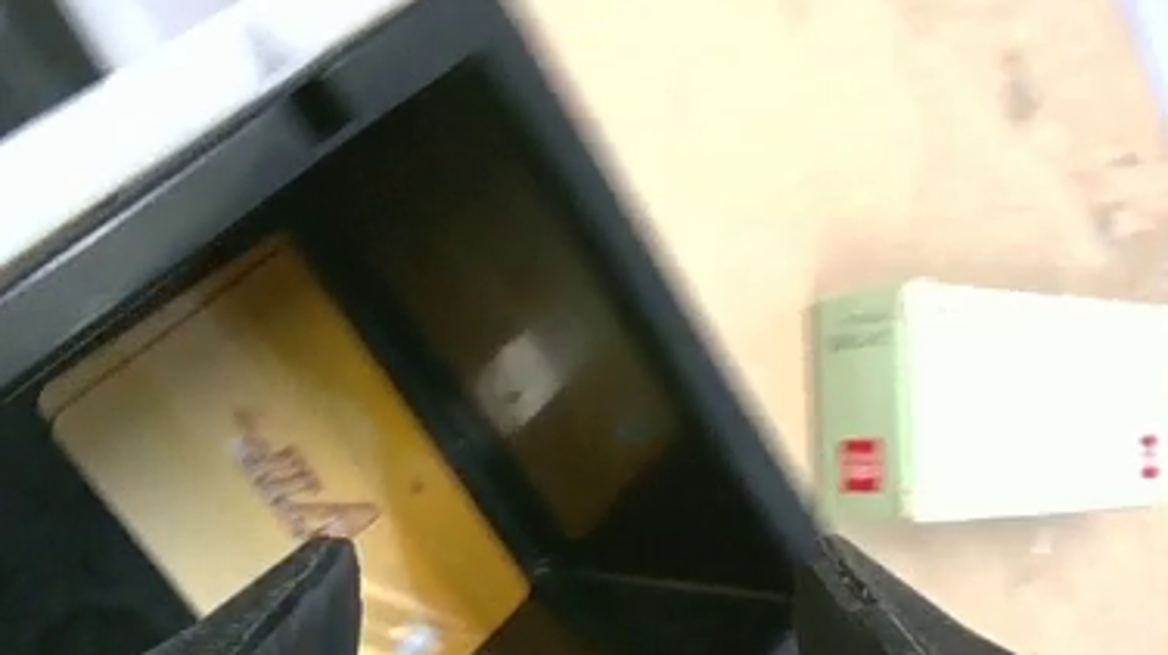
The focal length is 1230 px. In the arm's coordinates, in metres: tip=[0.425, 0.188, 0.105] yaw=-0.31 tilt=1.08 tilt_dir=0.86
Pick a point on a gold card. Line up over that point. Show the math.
Gold card: at (237, 429)
Spot straight below the gripper: (287, 541)
Gap right in the image: about -0.010 m
Gap up in the image: about 0.020 m
Image right, in the arm's axes = (cos(yaw), sin(yaw)) = (cos(-0.31), sin(-0.31)) = (0.952, -0.305)
Image up, in the arm's axes = (-sin(yaw), cos(yaw)) = (0.305, 0.952)
Move = gap right * image right + gap up * image up = -0.010 * (0.952, -0.305) + 0.020 * (0.305, 0.952) = (-0.003, 0.022) m
Goal = tip + move = (0.425, 0.188) + (-0.003, 0.022) = (0.422, 0.210) m
Distance to move = sqrt((-0.003)^2 + 0.022^2) = 0.022 m
Lined up before the move (within 0.02 m)? 0.022 >= 0.02, so no
